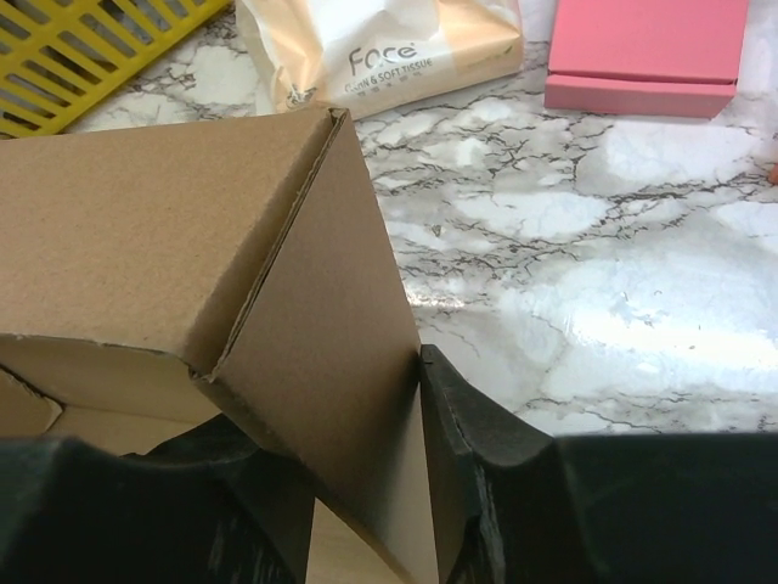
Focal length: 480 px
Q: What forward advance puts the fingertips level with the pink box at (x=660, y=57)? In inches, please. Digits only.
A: 5.5
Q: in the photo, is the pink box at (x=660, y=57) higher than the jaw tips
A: yes
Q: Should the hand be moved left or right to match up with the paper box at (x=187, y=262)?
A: left
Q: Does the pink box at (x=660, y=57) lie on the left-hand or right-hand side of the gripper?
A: right
